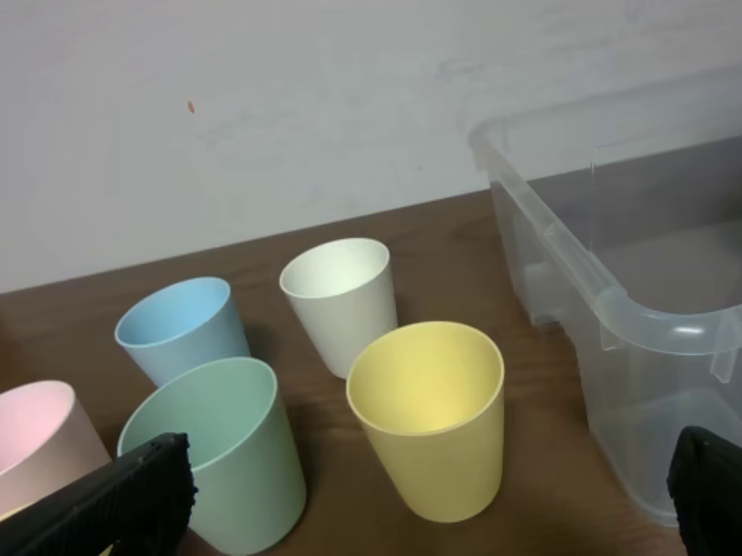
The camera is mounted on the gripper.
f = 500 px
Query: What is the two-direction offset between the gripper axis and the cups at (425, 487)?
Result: Right by 0.1 in; down by 4.7 in.
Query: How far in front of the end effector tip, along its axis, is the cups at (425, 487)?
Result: Roughly 3.9 in.
